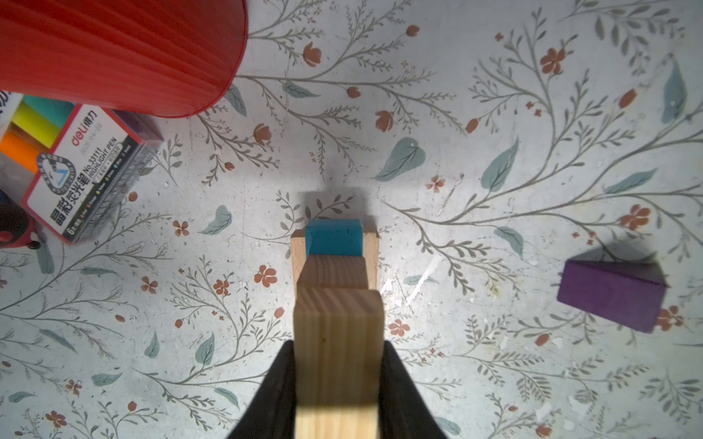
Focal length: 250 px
If the image were flipped so that up becomes down, which side of the purple block at (618,291) would the teal-blue block at (345,240) be on, left or right?
(A) right
(B) left
(B)
Would swinging the camera left bring the purple block at (618,291) closer to the middle of the image?
(A) no
(B) yes
(A)
